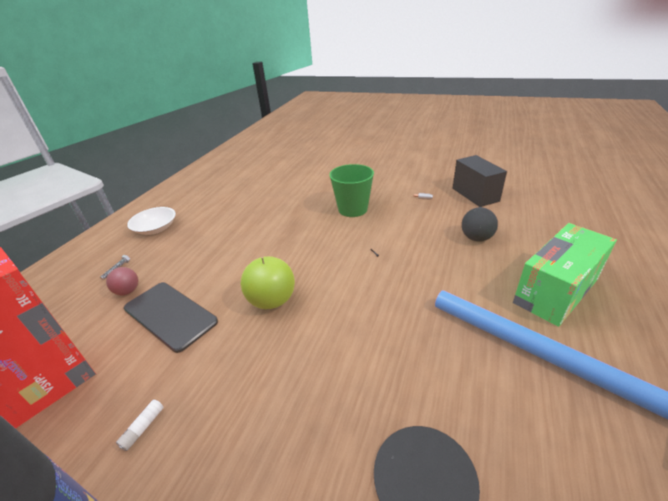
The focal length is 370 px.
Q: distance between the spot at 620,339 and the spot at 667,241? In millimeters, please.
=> 263
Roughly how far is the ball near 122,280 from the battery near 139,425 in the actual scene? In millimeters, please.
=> 237
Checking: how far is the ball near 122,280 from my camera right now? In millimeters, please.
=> 538
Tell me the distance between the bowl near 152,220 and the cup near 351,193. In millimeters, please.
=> 403
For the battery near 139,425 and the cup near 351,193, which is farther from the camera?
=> cup
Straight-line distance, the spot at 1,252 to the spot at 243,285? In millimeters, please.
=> 251
